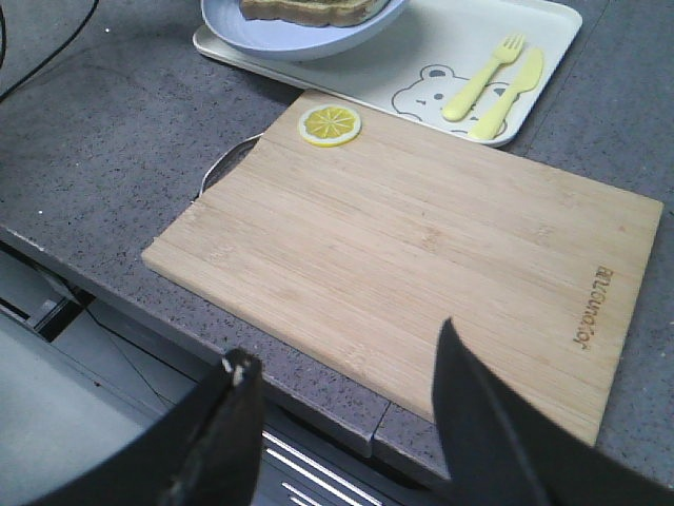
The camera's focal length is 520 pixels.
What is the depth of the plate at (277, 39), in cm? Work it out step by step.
Physical size ≈ 17.8 cm
Edge pixels: (211, 30), (381, 30)
Size in the image = 381 − 211 = 170 px
Depth = focal length × physical size ÷ size in the image = 520 × 17.8 ÷ 170 = 54.4 cm
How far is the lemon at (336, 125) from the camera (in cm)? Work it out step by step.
Physical size ≈ 5.7 cm
Edge pixels: (298, 125), (360, 125)
Size in the image = 360 − 298 = 62 px
Depth = focal length × physical size ÷ size in the image = 520 × 5.7 ÷ 62 = 47.8 cm
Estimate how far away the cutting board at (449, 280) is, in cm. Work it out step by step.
Physical size ≈ 32.5 cm
Edge pixels: (199, 199), (624, 337)
Size in the image = √((624 − 199)² + (337 − 199)²) = 447 px
Depth = focal length × physical size ÷ size in the image = 520 × 32.5 ÷ 447 = 37.8 cm
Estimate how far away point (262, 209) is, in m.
0.418
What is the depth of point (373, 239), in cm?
39.3
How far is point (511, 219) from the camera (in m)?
0.398
